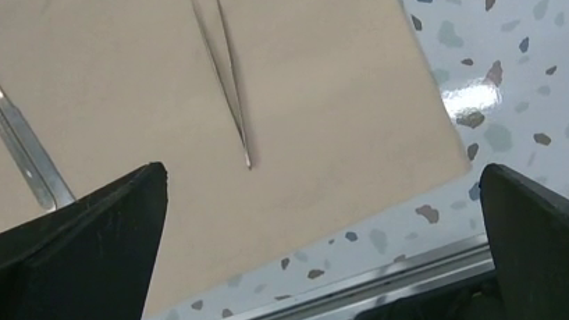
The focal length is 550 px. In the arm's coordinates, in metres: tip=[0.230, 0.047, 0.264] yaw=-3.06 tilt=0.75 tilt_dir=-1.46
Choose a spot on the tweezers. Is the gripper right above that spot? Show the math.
Tweezers: at (21, 142)
Going straight down, the gripper lands at: (334, 93)
Gap right in the picture ≈ -0.233 m
Gap up in the picture ≈ -0.037 m
Picture right, in the arm's axes = (cos(yaw), sin(yaw)) = (cos(-3.06), sin(-3.06)) = (-0.997, -0.082)
Picture up, in the arm's axes = (-sin(yaw), cos(yaw)) = (0.082, -0.997)
Move = gap right · picture right + gap up · picture up = -0.233 · (-0.997, -0.082) + (-0.037) · (0.082, -0.997) = (0.229, 0.056) m
New position = tip + move = (0.230, 0.047) + (0.229, 0.056) = (0.459, 0.103) m
Distance to move = √(0.229² + 0.056²) = 0.236 m
Lined up (within 0.02 m)? 0.236 ≥ 0.02, so no
